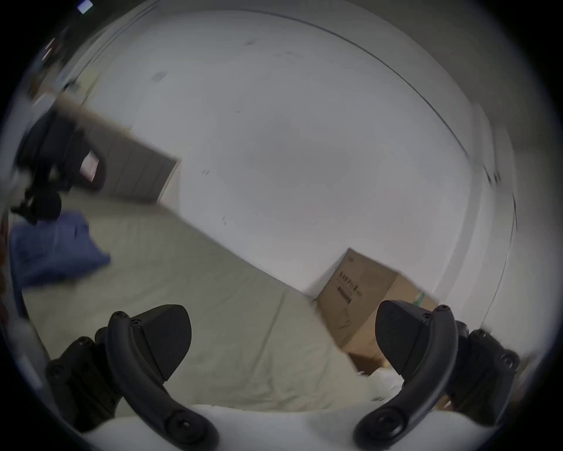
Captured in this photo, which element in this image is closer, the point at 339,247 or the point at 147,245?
the point at 147,245

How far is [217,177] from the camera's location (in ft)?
3.777

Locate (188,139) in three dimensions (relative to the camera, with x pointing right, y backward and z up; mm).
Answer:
(-757, -1116, 709)

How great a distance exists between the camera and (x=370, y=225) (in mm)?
1185

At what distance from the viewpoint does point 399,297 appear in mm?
643

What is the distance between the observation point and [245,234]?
1185mm

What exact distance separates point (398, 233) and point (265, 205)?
1.124 m

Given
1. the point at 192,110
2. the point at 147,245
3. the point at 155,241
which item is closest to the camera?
the point at 147,245

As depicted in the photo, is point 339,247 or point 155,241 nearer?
point 155,241

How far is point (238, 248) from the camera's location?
1.190 metres

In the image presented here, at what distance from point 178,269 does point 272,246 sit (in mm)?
707

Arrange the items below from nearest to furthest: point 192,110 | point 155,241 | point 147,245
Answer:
1. point 147,245
2. point 155,241
3. point 192,110

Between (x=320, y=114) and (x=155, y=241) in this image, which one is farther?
(x=320, y=114)

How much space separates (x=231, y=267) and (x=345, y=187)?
96.0 centimetres

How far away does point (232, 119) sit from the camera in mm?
1114

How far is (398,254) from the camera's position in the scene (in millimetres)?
1198

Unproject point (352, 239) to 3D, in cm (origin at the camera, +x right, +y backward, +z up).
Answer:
(54.5, -120.0, -10.6)

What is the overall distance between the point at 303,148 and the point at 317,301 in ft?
3.823

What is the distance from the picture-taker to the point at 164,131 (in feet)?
3.604

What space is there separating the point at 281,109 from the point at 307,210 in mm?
835

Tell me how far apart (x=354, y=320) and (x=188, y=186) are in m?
1.422

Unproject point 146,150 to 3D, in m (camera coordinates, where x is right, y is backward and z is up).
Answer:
(-0.795, -0.709, 0.445)

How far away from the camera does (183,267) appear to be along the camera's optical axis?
0.623m
